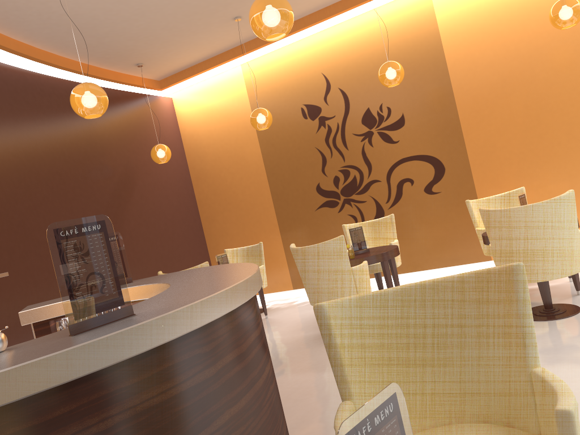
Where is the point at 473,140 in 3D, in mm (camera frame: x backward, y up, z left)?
(-6678, 1020, -2444)

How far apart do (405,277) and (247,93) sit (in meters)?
3.84

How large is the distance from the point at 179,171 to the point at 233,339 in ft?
22.3

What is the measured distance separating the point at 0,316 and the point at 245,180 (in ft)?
14.3

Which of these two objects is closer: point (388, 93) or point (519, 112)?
point (519, 112)

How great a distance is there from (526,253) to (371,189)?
3510 millimetres

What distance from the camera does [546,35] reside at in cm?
615

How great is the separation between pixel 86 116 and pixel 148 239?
3.65 meters

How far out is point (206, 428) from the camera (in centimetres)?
194

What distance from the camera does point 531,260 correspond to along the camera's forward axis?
4.03 metres

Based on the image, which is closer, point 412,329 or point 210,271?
point 412,329

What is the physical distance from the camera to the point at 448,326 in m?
1.86

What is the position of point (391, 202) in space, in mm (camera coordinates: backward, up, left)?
(-7295, 218, -1468)

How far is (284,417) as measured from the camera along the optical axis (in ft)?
8.92

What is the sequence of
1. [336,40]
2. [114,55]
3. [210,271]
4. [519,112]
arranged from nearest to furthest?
[210,271] → [519,112] → [114,55] → [336,40]

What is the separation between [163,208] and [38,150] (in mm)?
2394

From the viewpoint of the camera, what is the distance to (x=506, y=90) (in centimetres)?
643

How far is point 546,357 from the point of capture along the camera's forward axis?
3.40 metres

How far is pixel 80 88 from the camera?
13.3 ft

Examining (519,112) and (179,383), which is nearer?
(179,383)

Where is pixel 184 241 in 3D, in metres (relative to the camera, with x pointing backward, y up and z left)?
(-8.43, -0.39, 1.77)

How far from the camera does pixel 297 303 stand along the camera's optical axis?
747cm

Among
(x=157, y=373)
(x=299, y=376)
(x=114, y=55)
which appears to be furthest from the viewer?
(x=114, y=55)
